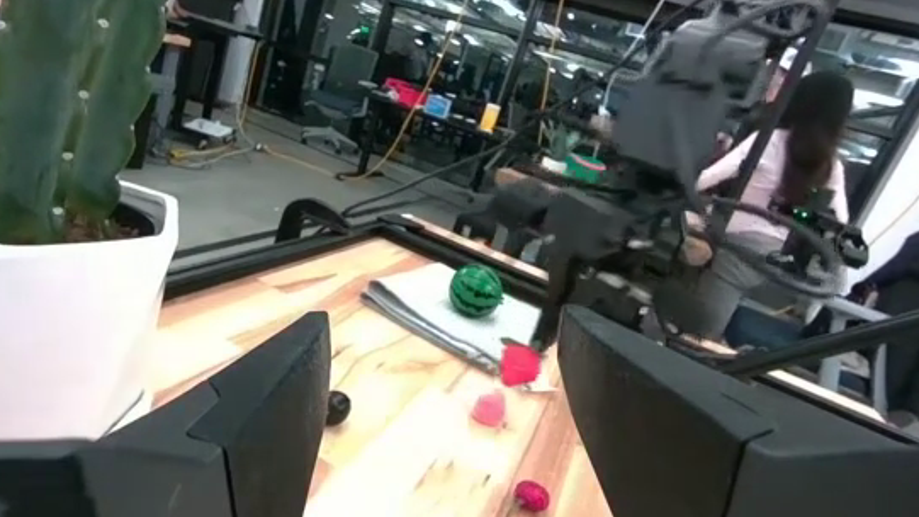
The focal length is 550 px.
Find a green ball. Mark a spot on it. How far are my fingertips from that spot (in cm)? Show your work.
Where the fingertips would meet: at (442, 333), depth ≈ 11.0 cm
Green ball: at (474, 284), depth ≈ 62.1 cm
Forward = object depth − fingertip depth = 62.1 − 11.0 = 51.1 cm
Right of the fingertips ≈ 8.4 cm
Down from the fingertips ≈ 3.5 cm
Distance = √(forward² + right² + down²) = √(51.1² + 8.4² + 3.5²) = 51.9 cm
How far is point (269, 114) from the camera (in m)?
5.198
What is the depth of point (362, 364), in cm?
48.7
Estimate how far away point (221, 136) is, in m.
4.153
